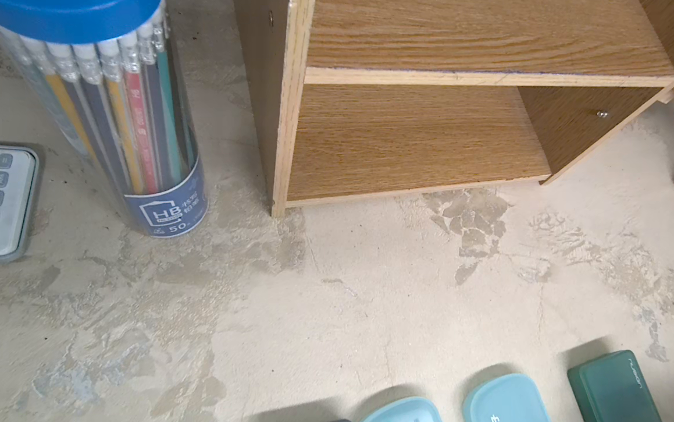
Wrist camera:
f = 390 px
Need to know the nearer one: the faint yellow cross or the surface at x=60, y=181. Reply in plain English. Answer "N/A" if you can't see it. N/A
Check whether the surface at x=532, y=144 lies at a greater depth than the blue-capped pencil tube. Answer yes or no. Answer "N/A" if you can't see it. Yes
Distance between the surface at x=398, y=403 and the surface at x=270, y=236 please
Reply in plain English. Straight line: 17.1 centimeters.
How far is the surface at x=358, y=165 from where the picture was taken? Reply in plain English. About 37.3 centimeters from the camera.
